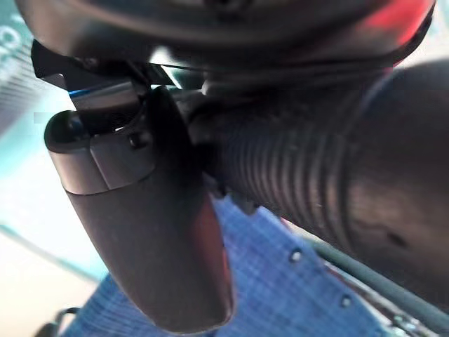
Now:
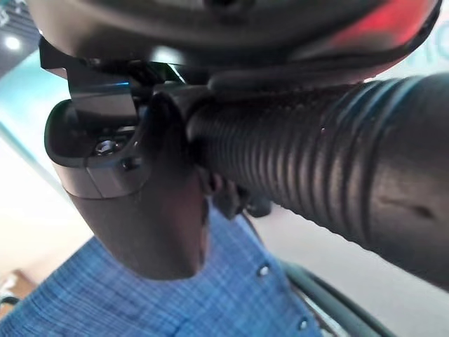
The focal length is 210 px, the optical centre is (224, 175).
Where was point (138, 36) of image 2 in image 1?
on the gripper
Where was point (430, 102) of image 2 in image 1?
on the gripper
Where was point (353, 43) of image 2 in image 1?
on the gripper
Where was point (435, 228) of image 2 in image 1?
on the gripper
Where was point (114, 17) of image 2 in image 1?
on the gripper
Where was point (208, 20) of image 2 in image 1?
on the gripper
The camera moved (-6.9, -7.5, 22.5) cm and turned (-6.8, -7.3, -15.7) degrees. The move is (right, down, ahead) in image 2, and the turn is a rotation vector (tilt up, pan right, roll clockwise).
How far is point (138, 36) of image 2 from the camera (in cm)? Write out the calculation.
In image 1: it moves with the camera, so can't triangulate
Depth by eye: about 4.6 cm
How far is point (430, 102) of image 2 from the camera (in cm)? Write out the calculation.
In image 1: it moves with the camera, so can't triangulate
Depth by eye: about 3.5 cm
